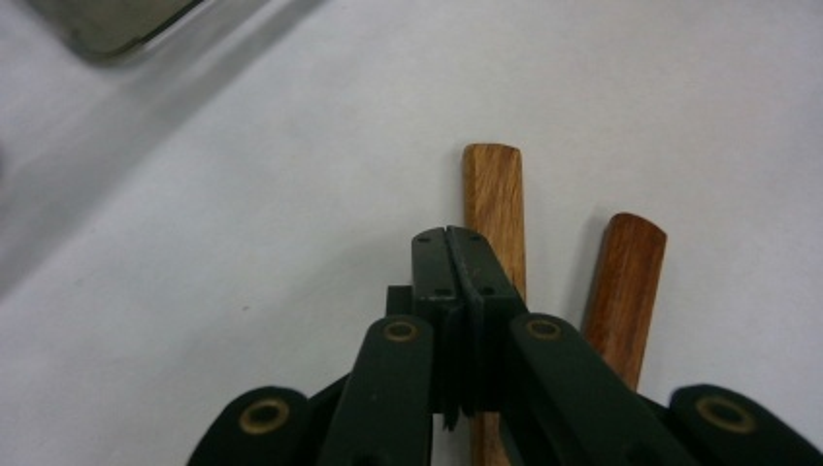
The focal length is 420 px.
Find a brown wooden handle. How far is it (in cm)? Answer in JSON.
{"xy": [624, 292], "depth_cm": 11.3}
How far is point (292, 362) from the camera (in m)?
0.103
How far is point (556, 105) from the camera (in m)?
0.136
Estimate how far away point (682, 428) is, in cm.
4.5
